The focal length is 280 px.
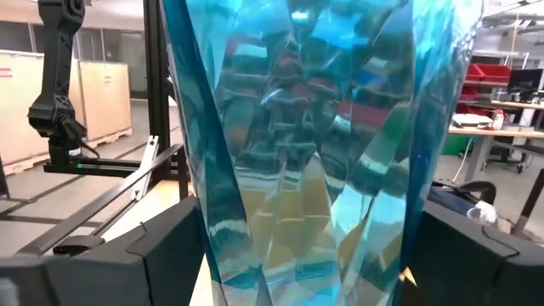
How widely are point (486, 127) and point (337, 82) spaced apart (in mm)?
2925

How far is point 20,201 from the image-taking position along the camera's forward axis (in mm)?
2208

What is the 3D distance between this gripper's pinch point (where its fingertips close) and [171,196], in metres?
0.52

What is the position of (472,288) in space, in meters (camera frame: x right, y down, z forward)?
(0.047, 0.032, 0.065)

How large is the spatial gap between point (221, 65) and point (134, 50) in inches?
189.27

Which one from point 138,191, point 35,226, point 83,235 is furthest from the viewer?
point 35,226

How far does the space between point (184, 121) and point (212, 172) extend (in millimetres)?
15

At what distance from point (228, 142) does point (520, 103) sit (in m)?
4.38

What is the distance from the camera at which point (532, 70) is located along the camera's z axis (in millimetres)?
3364

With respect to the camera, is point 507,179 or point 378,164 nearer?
point 378,164

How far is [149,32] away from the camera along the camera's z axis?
0.55 metres

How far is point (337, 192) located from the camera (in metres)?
0.07

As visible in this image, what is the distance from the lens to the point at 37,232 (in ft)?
6.00

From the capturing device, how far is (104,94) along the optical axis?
3572mm

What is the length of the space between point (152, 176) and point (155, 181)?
15 mm

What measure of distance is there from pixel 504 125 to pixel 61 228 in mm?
3149

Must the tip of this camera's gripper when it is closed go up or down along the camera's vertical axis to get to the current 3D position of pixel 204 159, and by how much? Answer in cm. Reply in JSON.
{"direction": "up", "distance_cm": 1.7}

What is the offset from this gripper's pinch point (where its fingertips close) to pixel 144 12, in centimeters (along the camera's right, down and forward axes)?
(-26.5, -30.3, 43.5)

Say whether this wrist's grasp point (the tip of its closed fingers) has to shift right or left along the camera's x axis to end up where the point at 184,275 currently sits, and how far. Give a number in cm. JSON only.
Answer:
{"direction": "left", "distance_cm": 3.5}

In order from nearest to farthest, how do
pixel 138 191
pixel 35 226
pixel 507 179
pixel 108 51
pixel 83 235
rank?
pixel 83 235
pixel 138 191
pixel 35 226
pixel 507 179
pixel 108 51

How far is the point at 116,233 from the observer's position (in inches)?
17.17

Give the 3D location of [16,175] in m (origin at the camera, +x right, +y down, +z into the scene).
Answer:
(-2.530, 0.200, 2.695)

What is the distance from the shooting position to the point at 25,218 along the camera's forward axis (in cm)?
197.2

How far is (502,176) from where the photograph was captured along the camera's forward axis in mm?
3394

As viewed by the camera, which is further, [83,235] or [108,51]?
[108,51]

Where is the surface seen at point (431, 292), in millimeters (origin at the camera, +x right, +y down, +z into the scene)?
(46, 40, 79)

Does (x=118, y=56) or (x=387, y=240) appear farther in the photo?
(x=118, y=56)
